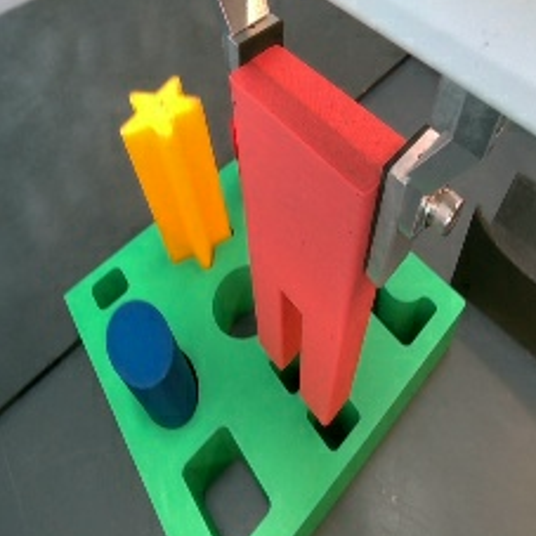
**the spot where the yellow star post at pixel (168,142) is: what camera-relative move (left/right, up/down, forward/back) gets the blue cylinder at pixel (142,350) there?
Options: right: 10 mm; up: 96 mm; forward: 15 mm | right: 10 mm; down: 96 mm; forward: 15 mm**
right: 10 mm; up: 96 mm; forward: 15 mm

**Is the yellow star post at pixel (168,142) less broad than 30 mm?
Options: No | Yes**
No

